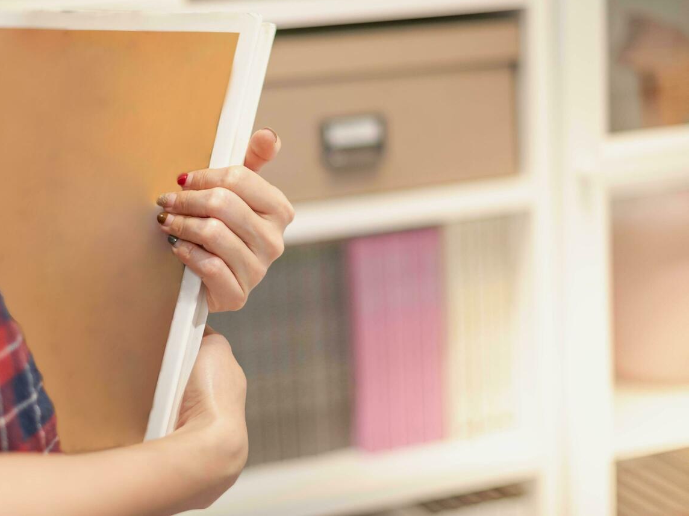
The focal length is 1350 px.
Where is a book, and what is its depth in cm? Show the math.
Position in the image: (97, 195)
Edge pixels: (94, 449), (108, 11)
Apparent size = √((108 − 94)² + (449 − 11)²) = 438 px
True size ≈ 29.3 cm
Depth = focal length × true size ÷ apparent size = 1350 × 29.3 ÷ 438 = 90.3 cm
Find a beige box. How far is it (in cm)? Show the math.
Position in the image: (392, 107)
Edge pixels: (258, 123), (513, 88)
Apparent size = √((513 − 258)² + (123 − 88)²) = 257 px
True size ≈ 25.6 cm
Depth = focal length × true size ÷ apparent size = 1350 × 25.6 ÷ 257 = 134.5 cm
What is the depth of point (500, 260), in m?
1.452
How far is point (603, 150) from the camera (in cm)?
137.7
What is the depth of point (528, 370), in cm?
144.3
